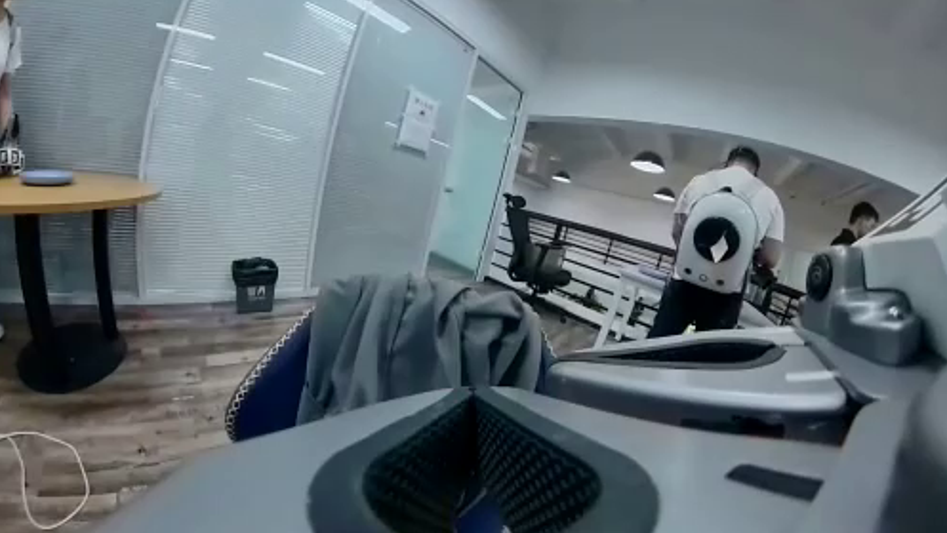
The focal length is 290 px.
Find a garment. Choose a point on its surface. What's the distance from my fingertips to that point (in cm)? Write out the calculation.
Where the fingertips would meet: pixel (487, 383), depth ≈ 11.0 cm
Garment: pixel (410, 335), depth ≈ 31.8 cm
Ahead = object depth − fingertip depth = 31.8 − 11.0 = 20.8 cm
Right of the fingertips ≈ -7.3 cm
Down from the fingertips ≈ 4.3 cm
Distance = √(ahead² + right² + down²) = √(20.8² + (-7.3)² + 4.3²) = 22.5 cm
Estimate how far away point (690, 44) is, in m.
2.006
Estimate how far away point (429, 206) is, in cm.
258.8
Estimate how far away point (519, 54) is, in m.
2.815
